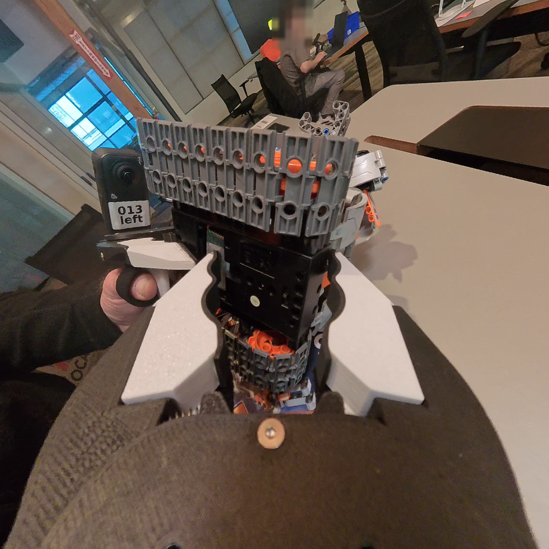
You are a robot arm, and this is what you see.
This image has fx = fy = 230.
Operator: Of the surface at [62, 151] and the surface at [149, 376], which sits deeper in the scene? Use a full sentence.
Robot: Given the surface at [62, 151] and the surface at [149, 376], the farther one from the lens is the surface at [62, 151].
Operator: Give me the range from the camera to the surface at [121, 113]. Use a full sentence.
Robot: The surface at [121, 113] sits 4480 millimeters from the camera.
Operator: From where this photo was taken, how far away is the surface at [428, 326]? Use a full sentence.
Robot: The surface at [428, 326] lies at roughly 209 millimeters from the camera.
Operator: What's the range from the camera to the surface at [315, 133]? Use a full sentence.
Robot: Measured from the camera, the surface at [315, 133] is 207 millimeters away.
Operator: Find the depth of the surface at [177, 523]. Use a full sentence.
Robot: The surface at [177, 523] sits 38 millimeters from the camera.
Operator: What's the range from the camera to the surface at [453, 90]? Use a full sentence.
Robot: From the lens, the surface at [453, 90] is about 409 millimeters away.
